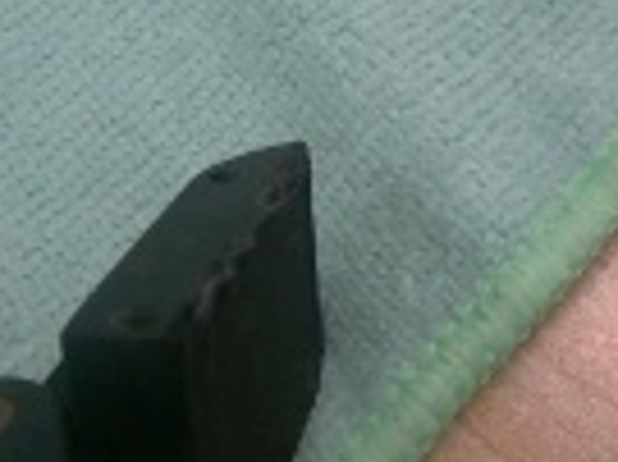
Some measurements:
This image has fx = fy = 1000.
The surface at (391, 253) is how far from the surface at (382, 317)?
0.7 centimeters.

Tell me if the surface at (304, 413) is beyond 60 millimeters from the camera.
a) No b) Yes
b

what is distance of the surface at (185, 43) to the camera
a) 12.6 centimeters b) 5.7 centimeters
a

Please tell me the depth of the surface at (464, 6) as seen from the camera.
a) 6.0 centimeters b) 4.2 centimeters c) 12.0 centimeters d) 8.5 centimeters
c

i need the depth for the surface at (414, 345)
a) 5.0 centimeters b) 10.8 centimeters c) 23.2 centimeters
b

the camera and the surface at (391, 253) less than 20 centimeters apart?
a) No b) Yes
b

